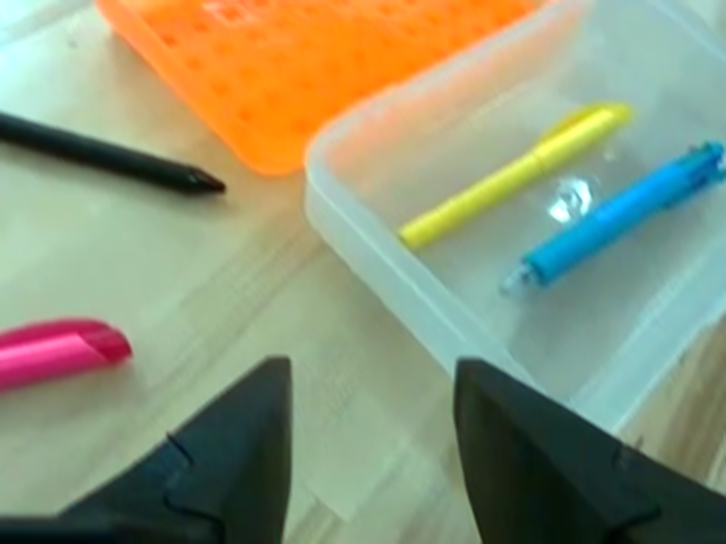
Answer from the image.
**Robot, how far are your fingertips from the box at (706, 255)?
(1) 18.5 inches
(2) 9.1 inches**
2

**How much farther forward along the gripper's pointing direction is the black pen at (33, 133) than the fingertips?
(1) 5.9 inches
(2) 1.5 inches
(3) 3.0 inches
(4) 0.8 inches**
1

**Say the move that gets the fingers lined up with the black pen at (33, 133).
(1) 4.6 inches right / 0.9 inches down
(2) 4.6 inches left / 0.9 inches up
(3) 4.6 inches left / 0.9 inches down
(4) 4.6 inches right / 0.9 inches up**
2

